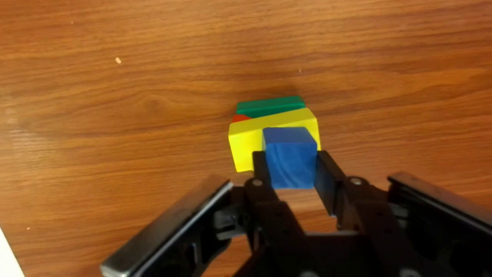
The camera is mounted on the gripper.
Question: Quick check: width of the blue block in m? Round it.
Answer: 0.03

